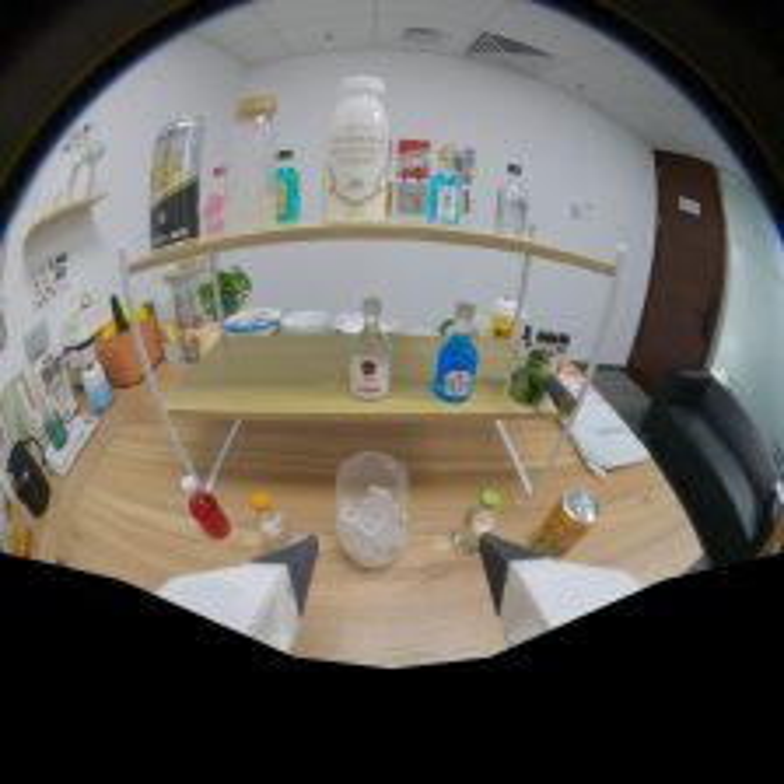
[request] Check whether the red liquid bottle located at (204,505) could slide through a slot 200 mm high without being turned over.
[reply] Yep
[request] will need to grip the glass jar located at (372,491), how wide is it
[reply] Best guess: 57 mm.
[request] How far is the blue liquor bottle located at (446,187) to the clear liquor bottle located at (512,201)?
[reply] Close to 82 mm.
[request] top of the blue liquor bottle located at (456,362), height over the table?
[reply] It reaches 249 mm.
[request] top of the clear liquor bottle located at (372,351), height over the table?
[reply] It reaches 227 mm.
